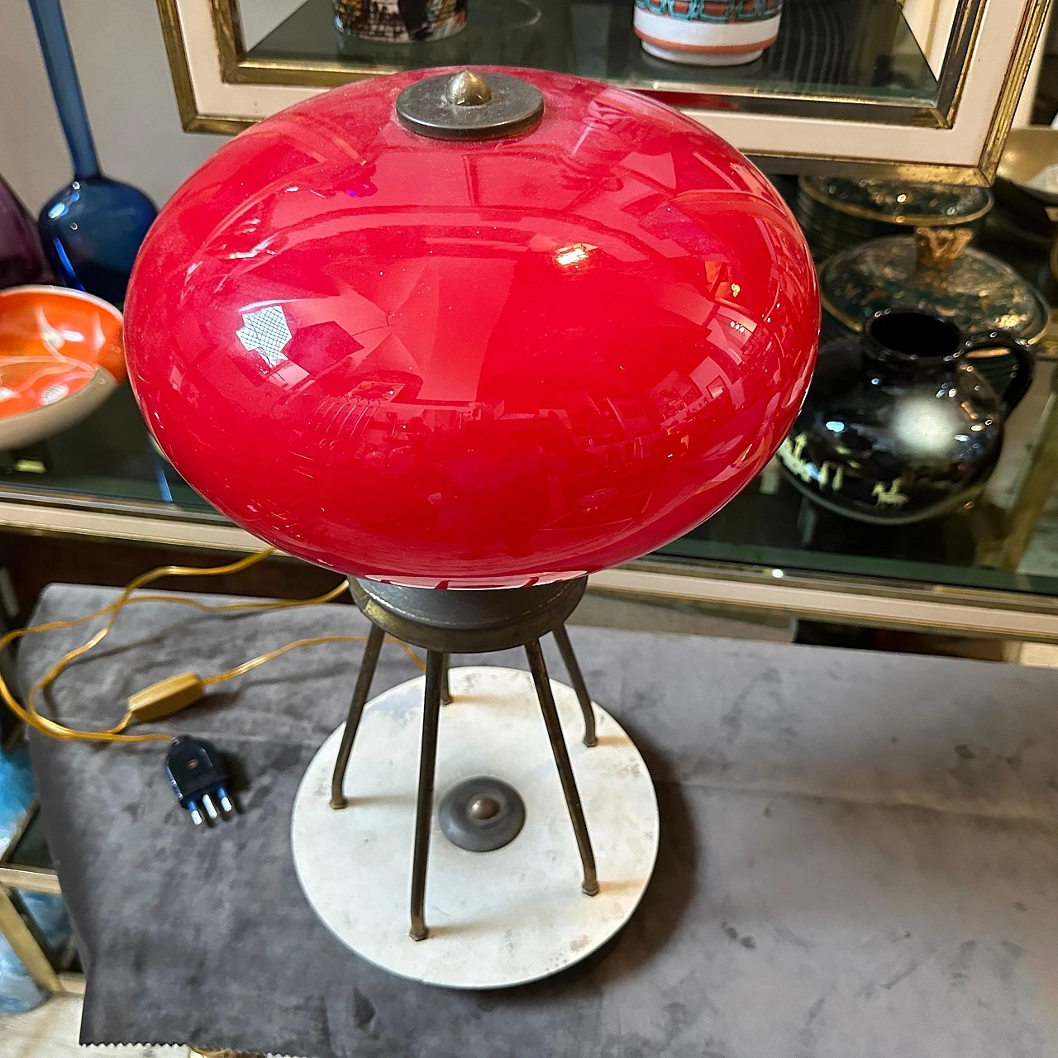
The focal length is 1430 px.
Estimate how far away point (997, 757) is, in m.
0.89
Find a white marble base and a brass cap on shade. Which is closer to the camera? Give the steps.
White marble base: at (463, 886), depth ≈ 81.0 cm
Brass cap on shade: at (469, 106), depth ≈ 57.6 cm
Compare the depths: 57.6 < 81.0
Closer: brass cap on shade
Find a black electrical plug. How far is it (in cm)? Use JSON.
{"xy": [198, 779], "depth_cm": 86.0}
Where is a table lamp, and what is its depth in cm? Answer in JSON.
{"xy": [474, 455], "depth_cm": 53.2}
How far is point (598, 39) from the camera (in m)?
0.88
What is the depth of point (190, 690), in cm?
91.0
